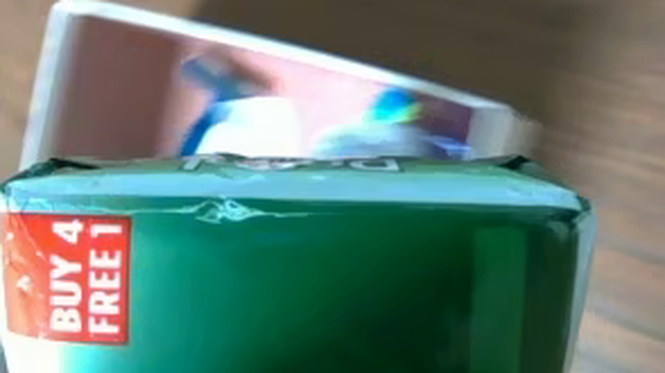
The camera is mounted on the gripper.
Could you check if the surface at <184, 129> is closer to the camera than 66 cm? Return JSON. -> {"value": true}
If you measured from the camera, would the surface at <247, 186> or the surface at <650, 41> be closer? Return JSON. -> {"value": "surface at <247, 186>"}
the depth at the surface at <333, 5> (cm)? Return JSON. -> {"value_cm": 35.8}
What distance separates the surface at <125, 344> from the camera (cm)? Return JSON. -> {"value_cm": 6.2}
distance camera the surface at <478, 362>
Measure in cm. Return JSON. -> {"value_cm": 6.3}
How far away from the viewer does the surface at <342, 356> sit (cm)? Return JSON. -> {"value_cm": 6.2}
